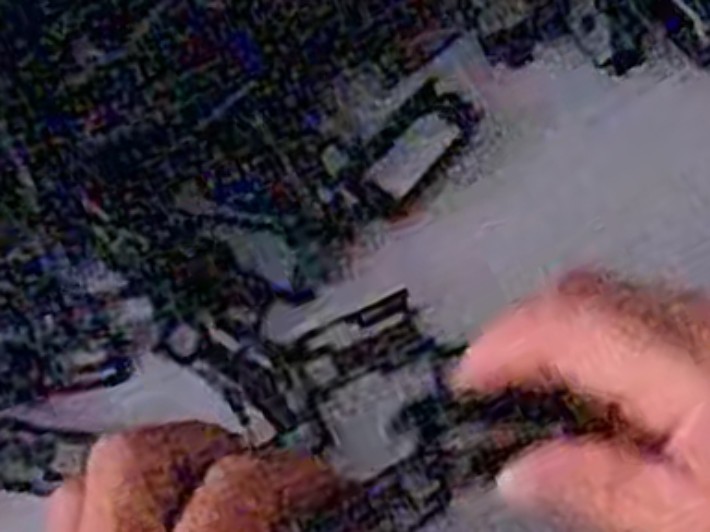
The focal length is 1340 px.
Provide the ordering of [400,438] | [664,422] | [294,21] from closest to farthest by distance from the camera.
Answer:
[664,422] → [400,438] → [294,21]

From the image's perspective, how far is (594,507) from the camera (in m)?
0.326

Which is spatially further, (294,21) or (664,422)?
(294,21)

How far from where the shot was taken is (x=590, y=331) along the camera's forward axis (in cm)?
31.6

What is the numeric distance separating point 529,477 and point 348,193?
126 millimetres

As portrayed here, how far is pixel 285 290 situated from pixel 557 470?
11.4 centimetres

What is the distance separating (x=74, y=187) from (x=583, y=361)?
16.9 cm

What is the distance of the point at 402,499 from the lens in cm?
37.5

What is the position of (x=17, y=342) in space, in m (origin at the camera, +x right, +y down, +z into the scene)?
(-0.099, 0.023, 0.403)

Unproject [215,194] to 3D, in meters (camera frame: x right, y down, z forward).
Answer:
(-0.043, -0.022, 0.414)

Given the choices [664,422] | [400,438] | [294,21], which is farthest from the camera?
[294,21]

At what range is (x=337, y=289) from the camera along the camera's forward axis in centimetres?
41.0

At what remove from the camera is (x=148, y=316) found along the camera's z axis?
1.331ft

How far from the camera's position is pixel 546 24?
426mm

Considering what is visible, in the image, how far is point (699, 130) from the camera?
42.0 cm

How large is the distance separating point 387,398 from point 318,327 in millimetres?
30

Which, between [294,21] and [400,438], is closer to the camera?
[400,438]

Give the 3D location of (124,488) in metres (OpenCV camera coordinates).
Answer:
(-0.057, 0.055, 0.339)

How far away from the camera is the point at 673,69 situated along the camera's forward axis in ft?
1.382

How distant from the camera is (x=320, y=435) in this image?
38.4 cm

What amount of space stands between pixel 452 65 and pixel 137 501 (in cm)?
17.5

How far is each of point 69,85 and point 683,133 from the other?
0.624 feet
